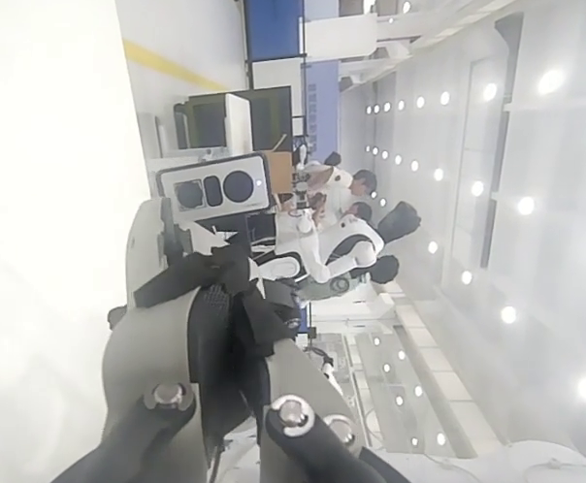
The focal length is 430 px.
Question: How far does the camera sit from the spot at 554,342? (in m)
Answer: 4.969 meters

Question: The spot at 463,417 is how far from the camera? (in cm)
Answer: 513.4 centimeters

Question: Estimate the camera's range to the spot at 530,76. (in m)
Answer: 5.560 meters

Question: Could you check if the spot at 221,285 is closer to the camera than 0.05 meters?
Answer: no

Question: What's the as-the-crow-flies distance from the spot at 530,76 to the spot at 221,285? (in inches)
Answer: 247.0 inches

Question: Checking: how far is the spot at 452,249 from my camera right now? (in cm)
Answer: 651.2 centimeters

